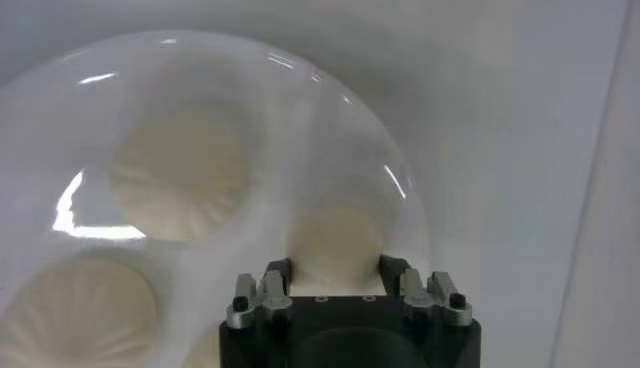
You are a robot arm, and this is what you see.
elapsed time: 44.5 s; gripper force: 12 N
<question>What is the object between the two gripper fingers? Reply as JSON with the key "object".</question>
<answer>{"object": "pale round bun"}</answer>
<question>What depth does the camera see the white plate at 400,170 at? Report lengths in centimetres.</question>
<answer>23.7</answer>
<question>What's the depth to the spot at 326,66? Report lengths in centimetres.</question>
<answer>23.8</answer>
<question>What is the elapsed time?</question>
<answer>The elapsed time is 44.5 s.</answer>
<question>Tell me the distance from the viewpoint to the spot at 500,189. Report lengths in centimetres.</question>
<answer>28.2</answer>
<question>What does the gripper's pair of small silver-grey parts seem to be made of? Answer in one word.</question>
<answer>Metal</answer>
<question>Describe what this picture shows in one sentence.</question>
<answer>A black gripper at the bottom of the view is closing around a pale, round bun on a shiny white plate that holds other similar buns.</answer>
